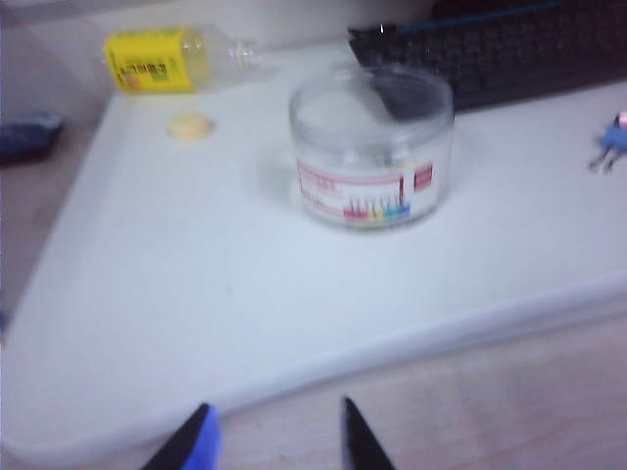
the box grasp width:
9.3 centimeters
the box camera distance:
23.9 centimeters
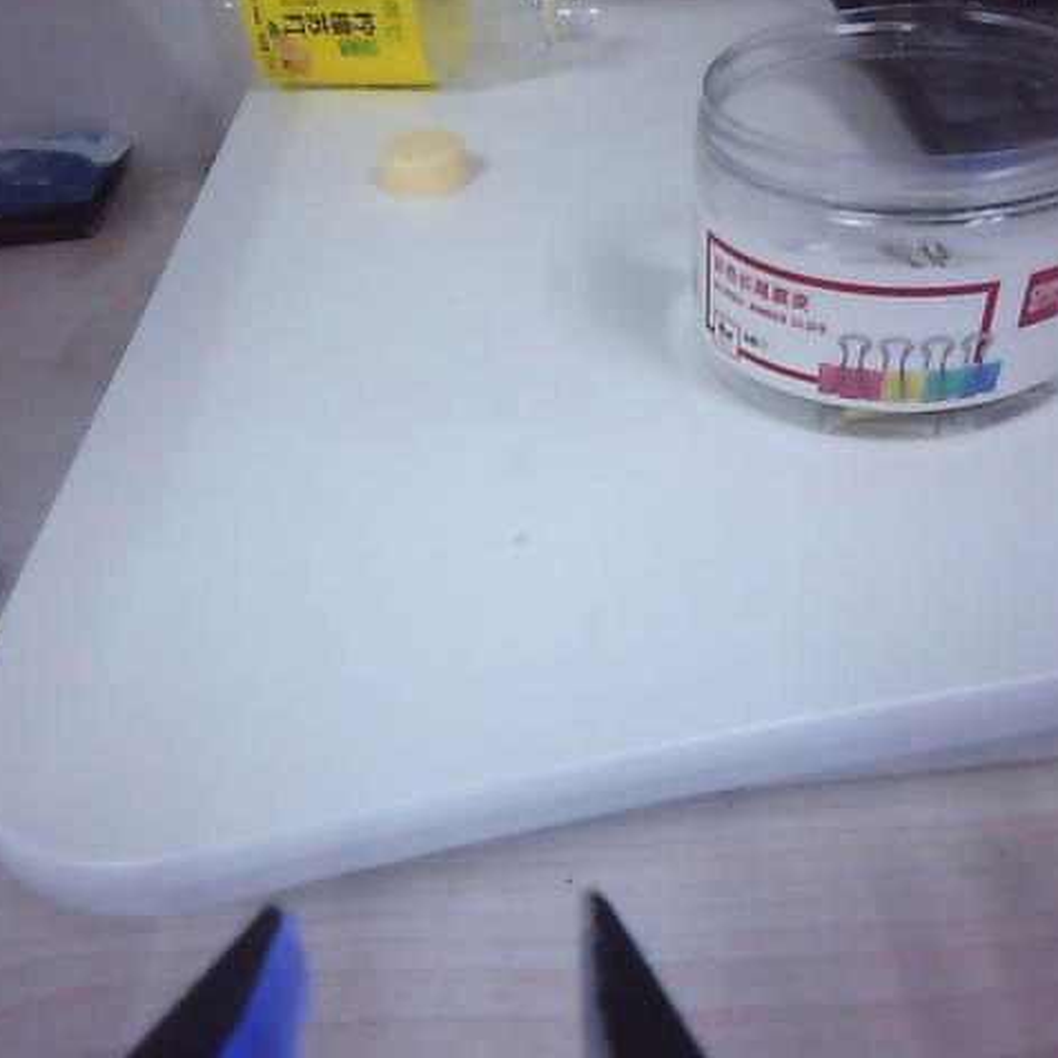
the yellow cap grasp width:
3.8 centimeters
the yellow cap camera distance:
37.1 centimeters
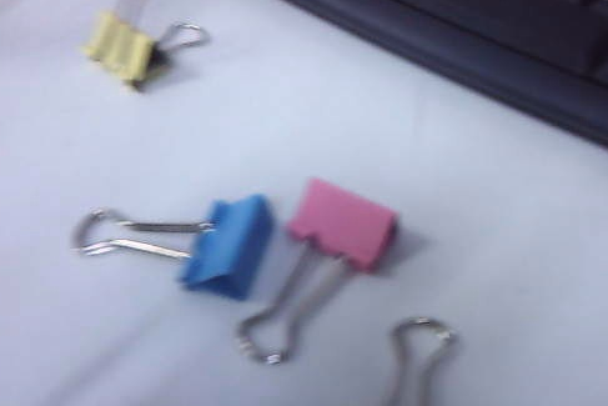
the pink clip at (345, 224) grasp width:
1.7 centimeters
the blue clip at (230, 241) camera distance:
13.8 centimeters
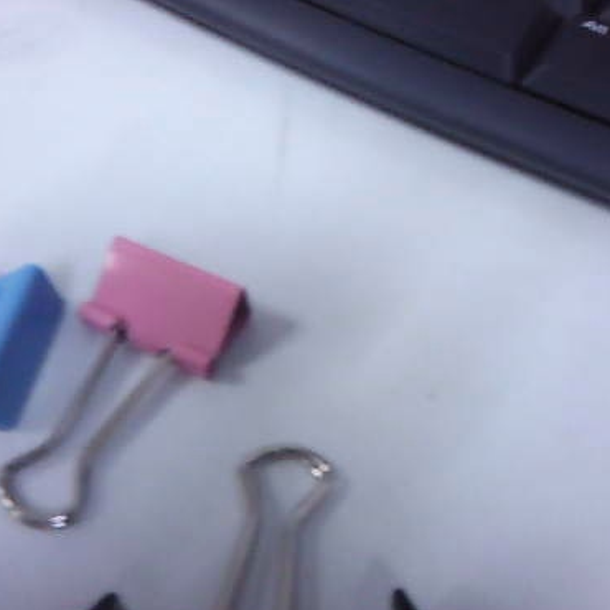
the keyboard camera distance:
15.3 centimeters
